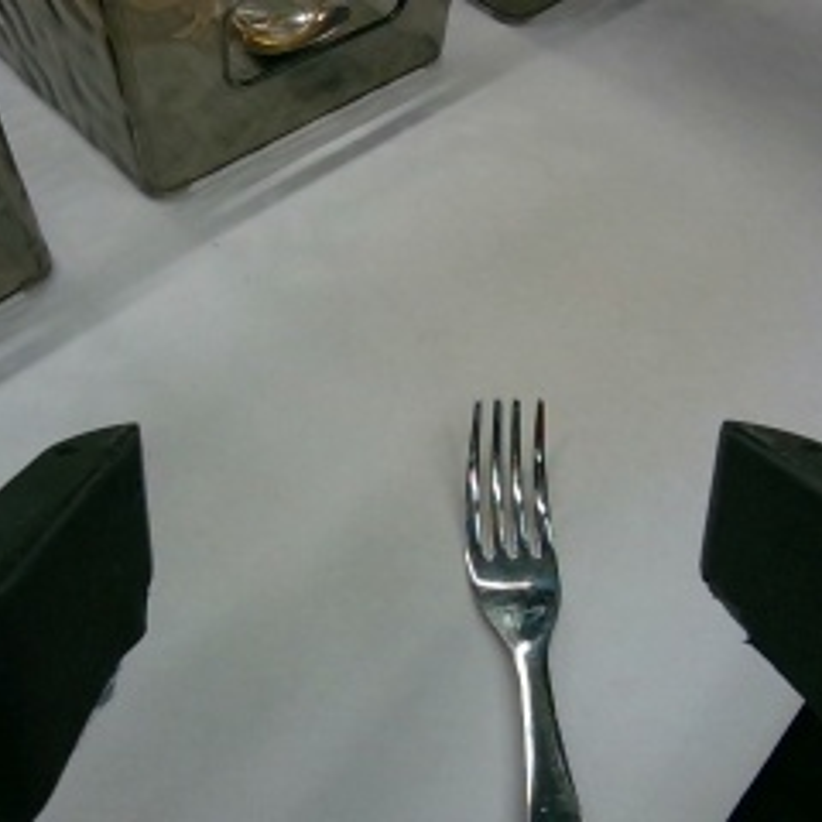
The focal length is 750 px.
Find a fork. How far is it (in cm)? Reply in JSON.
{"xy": [512, 573], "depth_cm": 19.7}
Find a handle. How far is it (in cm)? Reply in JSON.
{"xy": [542, 755], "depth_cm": 17.3}
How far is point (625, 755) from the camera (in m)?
0.175
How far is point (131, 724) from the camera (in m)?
0.171
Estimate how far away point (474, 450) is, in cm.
21.5
